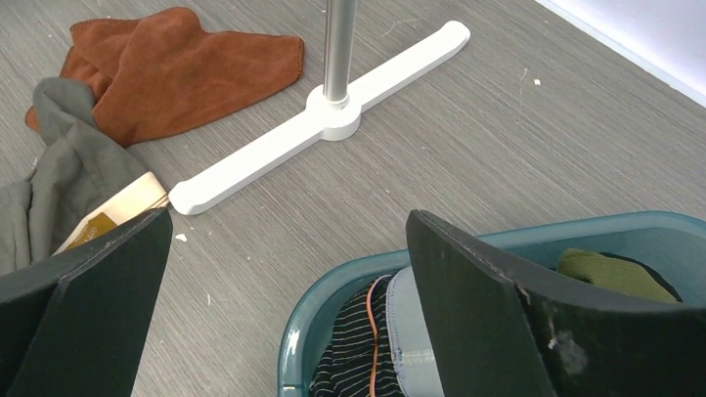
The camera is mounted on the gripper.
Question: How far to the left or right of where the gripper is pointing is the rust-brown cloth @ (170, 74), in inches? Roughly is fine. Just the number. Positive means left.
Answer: 5

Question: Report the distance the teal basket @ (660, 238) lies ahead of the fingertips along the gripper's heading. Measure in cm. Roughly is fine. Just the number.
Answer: 8

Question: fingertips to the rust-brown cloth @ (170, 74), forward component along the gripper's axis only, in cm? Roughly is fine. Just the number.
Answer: 27

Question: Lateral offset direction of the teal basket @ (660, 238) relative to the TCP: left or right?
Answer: right

